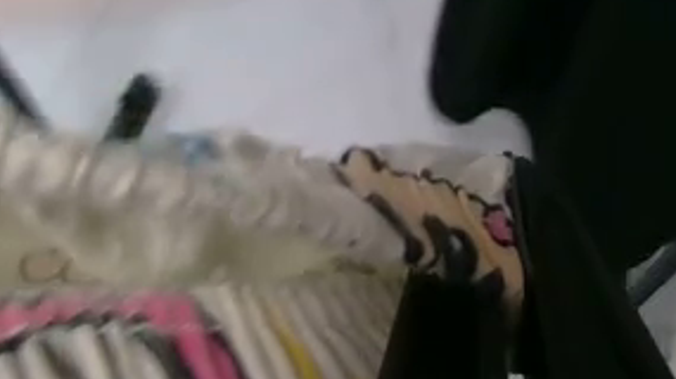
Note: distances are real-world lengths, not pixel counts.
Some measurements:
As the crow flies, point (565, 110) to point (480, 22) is 12.1 centimeters.
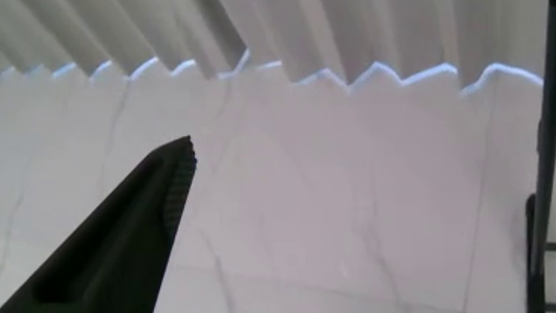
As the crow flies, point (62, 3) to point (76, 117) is 39.3 centimeters.
